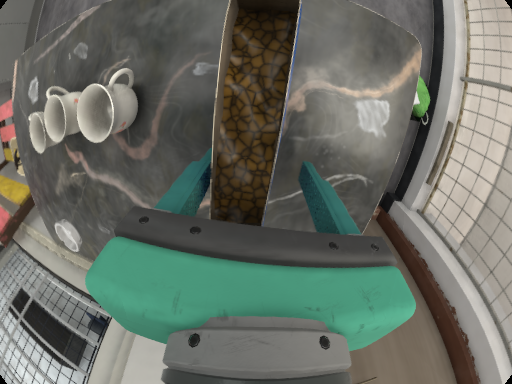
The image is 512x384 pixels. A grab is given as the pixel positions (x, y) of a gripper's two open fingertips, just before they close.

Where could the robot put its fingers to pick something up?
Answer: [[109, 74], [114, 143]]

